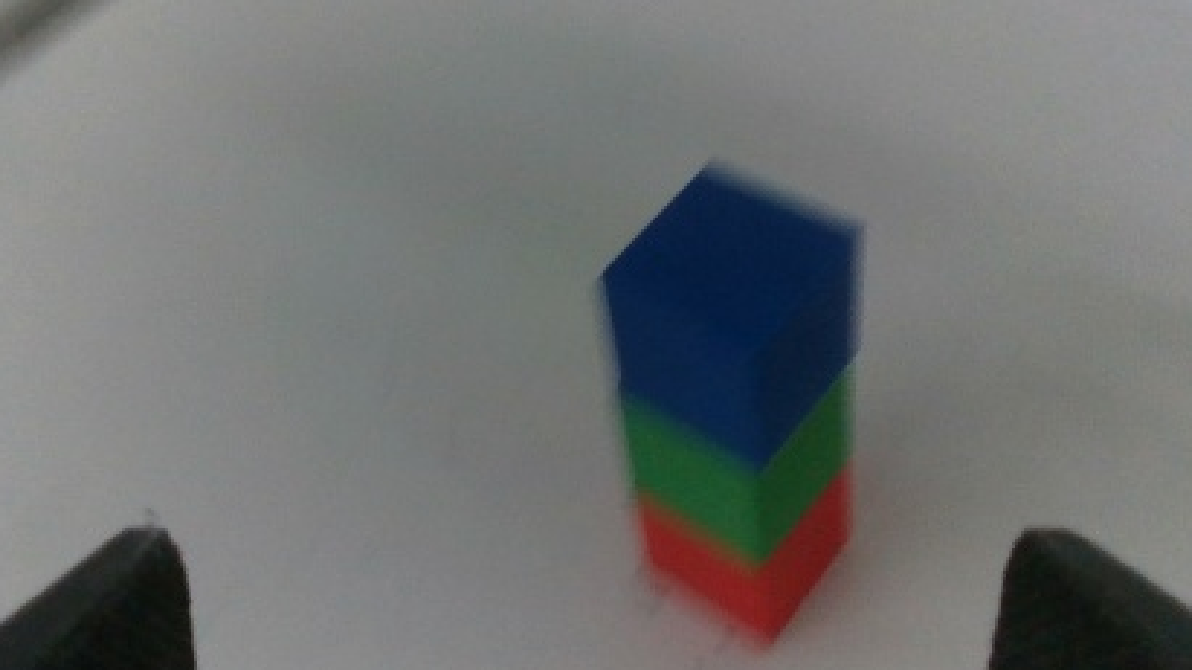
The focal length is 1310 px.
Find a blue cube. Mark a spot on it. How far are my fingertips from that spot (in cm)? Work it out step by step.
Where the fingertips would meet: pixel (583, 644), depth ≈ 11.9 cm
Blue cube: pixel (735, 308), depth ≈ 33.0 cm
Forward = object depth - fingertip depth = 33.0 - 11.9 = 21.1 cm
Right of the fingertips ≈ 5.1 cm
Down from the fingertips ≈ -2.8 cm
Distance = √(forward² + right² + down²) = √(21.1² + 5.1² + (-2.8)²) = 21.9 cm
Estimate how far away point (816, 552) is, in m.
0.420
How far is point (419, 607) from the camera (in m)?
0.452
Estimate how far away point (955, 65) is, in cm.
60.3
